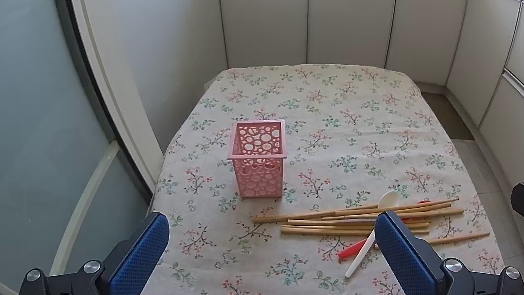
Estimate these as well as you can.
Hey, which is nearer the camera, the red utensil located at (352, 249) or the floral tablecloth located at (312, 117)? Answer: the red utensil
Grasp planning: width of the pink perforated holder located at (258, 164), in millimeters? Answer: 72 mm
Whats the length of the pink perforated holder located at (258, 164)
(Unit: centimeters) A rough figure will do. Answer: 12 cm
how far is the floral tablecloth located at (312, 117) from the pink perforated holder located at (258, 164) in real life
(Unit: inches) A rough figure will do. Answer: 10 in
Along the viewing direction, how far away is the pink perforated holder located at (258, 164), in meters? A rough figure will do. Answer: 0.34 m
